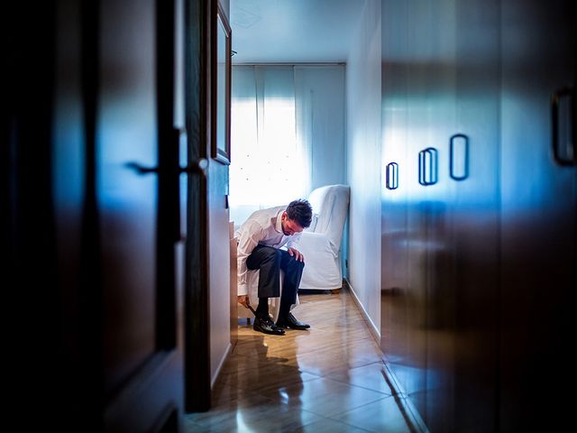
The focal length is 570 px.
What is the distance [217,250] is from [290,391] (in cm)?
74

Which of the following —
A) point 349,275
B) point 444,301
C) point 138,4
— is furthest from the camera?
point 349,275

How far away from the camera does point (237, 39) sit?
5.25 metres

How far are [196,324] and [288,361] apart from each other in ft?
3.06

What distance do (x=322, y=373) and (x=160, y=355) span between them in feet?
6.45

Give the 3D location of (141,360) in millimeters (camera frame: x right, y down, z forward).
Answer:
(-228, 224, 888)

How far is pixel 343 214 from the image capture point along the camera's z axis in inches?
215

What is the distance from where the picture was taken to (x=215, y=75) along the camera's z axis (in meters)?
2.57

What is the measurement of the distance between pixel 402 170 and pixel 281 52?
370 cm

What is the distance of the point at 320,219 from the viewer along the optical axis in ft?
17.7

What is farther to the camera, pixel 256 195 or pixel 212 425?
pixel 256 195

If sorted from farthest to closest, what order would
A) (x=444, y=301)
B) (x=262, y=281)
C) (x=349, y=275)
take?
1. (x=349, y=275)
2. (x=262, y=281)
3. (x=444, y=301)

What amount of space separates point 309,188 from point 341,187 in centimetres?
78

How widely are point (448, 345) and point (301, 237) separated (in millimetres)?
3558

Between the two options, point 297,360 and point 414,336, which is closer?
point 414,336

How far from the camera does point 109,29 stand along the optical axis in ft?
2.51

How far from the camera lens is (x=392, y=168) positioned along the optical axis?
2.61m

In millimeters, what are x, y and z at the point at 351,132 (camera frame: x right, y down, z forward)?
(613, -825, 5570)

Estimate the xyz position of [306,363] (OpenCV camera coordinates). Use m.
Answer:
(0.09, 0.78, 3.02)

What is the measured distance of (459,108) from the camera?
1.50 metres

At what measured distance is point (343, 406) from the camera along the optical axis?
2.34 meters

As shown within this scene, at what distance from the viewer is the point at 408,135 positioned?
2223 mm

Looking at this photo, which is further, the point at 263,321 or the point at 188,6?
the point at 263,321
